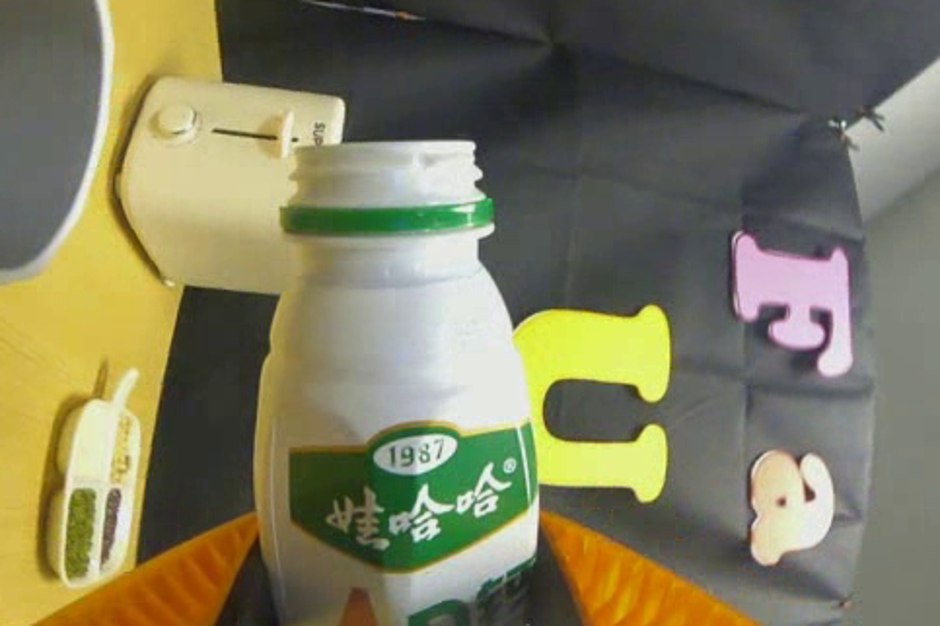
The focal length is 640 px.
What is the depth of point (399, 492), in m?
0.099
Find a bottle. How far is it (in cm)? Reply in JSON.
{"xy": [390, 393], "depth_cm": 10.1}
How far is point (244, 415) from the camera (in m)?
0.822
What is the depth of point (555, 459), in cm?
91.9
